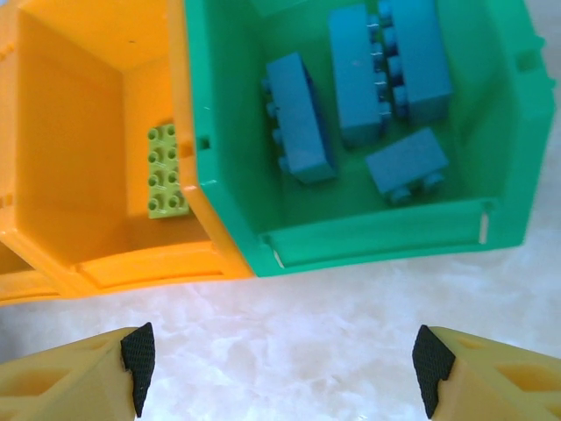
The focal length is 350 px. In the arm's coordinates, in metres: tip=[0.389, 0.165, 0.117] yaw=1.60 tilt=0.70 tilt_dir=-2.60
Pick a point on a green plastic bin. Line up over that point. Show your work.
Green plastic bin: pixel (369, 236)
Spot straight below the gripper: (353, 304)
Error right in the image ≈ 0.016 m
Error up in the image ≈ 0.035 m
Image right, in the arm's axes = (cos(yaw), sin(yaw)) = (cos(1.60), sin(1.60)) = (-0.029, 1.000)
Image up, in the arm's axes = (-sin(yaw), cos(yaw)) = (-1.000, -0.029)
Move = error right * image right + error up * image up = 0.016 * (-0.029, 1.000) + 0.035 * (-1.000, -0.029) = (-0.035, 0.015) m
New position = tip + move = (0.389, 0.165) + (-0.035, 0.015) = (0.354, 0.180) m
Length of the move = sqrt((-0.035)^2 + 0.015^2) = 0.038 m
Already lined up (within 0.02 m)? 0.038 >= 0.02, so no
